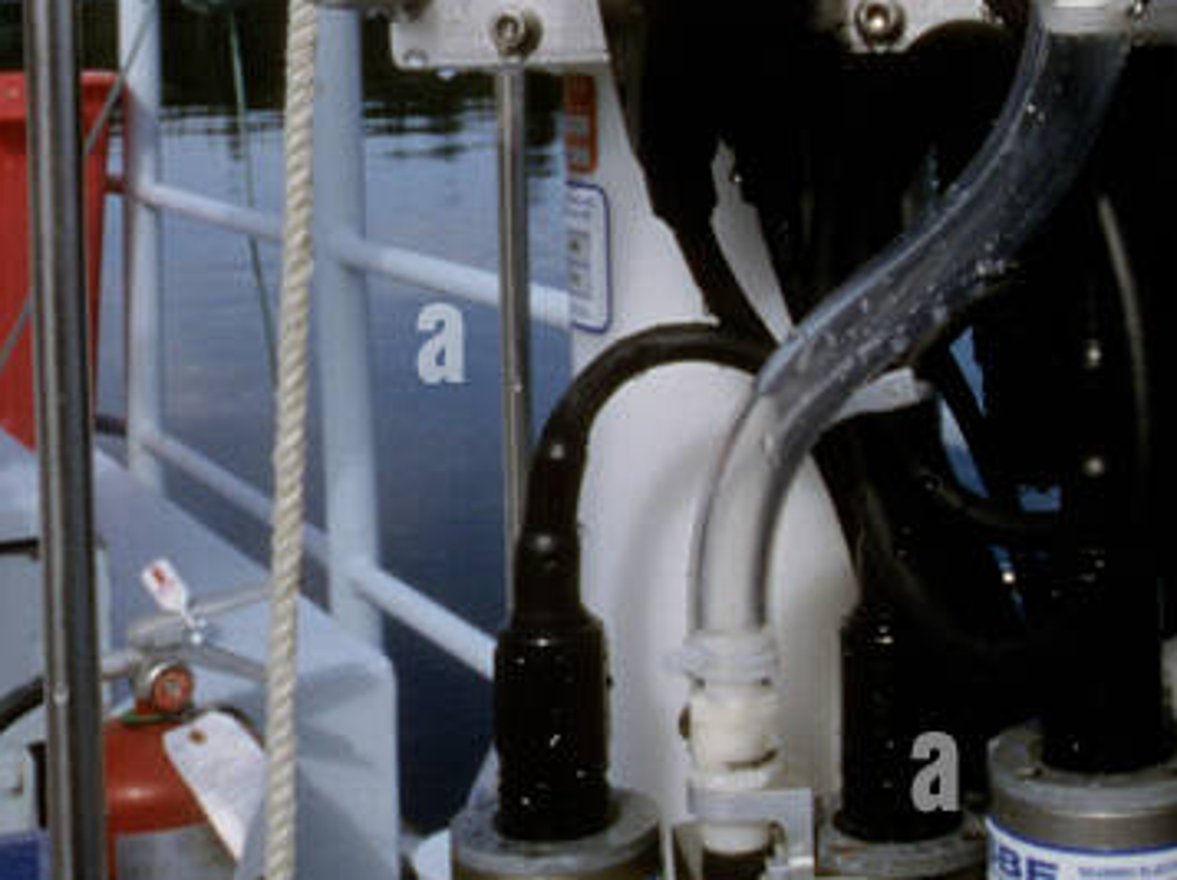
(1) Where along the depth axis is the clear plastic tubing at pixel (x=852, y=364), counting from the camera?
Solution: 65.9 cm
